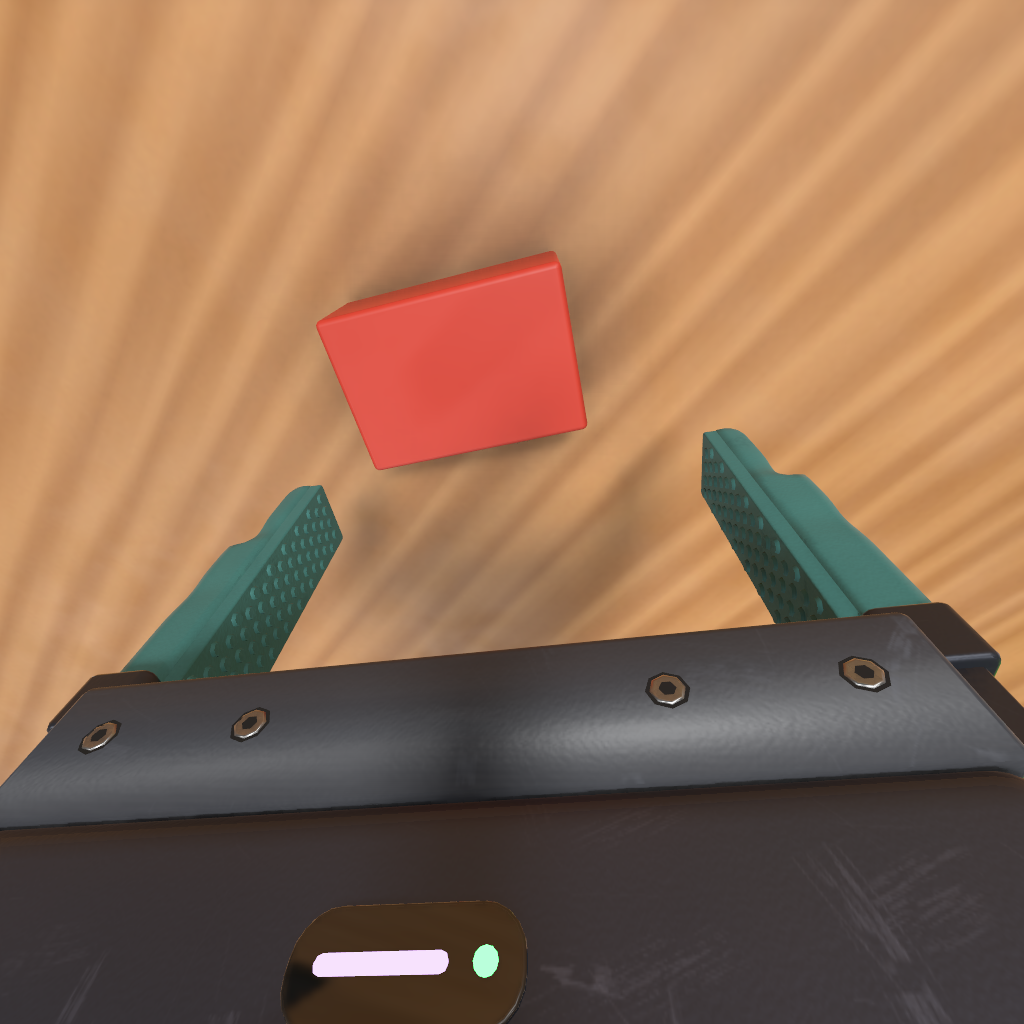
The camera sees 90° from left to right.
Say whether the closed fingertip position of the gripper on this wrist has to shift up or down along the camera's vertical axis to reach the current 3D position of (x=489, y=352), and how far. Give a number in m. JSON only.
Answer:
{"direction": "up", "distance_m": 0.045}

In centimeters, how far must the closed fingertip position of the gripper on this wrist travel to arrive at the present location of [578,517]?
9.2

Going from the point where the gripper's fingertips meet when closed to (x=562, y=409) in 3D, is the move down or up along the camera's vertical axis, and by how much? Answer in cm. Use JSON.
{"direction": "up", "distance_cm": 2.8}

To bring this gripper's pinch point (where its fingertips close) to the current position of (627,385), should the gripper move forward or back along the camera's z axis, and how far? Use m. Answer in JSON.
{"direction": "forward", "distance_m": 0.052}

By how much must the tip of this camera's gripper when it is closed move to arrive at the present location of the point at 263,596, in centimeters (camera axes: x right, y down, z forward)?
(-5.7, 2.7, -3.4)

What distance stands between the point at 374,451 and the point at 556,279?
8.6 cm

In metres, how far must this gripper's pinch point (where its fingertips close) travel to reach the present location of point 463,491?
0.083

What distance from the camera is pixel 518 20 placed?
148 mm

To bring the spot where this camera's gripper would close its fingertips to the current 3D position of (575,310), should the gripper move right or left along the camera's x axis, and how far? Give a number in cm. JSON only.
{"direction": "right", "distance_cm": 2.4}

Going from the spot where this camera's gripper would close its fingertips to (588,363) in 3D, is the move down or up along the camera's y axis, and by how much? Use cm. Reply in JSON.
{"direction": "up", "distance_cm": 5.1}

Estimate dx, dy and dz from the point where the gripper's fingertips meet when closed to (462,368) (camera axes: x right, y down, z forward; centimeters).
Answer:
(-1.6, -4.0, 1.6)

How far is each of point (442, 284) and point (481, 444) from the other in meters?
0.054

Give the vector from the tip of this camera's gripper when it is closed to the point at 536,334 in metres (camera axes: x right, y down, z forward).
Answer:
(0.008, -0.049, 0.010)

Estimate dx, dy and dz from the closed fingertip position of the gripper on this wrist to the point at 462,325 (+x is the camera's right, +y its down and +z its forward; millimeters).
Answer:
(-15, -52, 9)

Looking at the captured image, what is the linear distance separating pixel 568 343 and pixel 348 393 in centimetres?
7.6

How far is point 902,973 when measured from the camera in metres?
0.035

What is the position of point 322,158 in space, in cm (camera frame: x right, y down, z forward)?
(-6.2, -11.6, 16.8)

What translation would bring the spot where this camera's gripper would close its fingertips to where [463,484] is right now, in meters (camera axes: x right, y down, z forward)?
(-0.021, -0.005, 0.079)

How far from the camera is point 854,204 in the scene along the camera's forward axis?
17.0cm

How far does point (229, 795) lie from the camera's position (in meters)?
0.055
